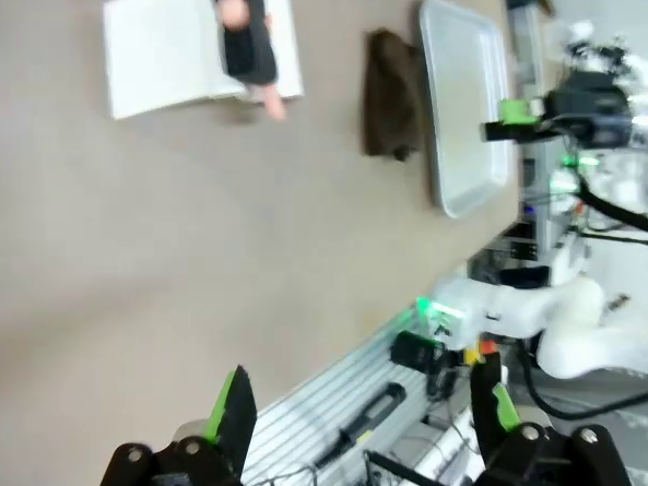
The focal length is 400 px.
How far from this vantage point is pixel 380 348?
82.5 cm

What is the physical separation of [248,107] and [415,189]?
306 mm

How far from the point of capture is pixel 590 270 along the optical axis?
3243mm

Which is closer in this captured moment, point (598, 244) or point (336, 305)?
point (336, 305)

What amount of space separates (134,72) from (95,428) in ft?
1.003

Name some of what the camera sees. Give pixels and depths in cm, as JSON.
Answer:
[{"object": "silver metal tray", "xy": [463, 98], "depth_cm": 65.5}, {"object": "folded dark brown cloth", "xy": [393, 96], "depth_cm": 48.8}, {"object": "lint roller", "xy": [245, 37], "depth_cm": 21.3}]

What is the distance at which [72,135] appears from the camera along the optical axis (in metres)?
0.256

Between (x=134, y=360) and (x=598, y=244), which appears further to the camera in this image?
(x=598, y=244)

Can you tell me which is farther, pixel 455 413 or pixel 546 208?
pixel 546 208

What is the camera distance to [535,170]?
176.8 centimetres

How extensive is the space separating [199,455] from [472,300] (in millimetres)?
879

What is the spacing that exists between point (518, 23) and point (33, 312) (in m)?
3.830

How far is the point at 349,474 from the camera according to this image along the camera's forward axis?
2.566 ft

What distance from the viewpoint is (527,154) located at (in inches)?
70.90

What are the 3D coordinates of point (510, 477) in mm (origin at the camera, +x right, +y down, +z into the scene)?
(43, 54, 73)

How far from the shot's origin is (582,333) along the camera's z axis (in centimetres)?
66.5

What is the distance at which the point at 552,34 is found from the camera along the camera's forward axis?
153.1cm

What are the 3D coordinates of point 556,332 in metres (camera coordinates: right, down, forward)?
(0.481, 0.185, 0.709)
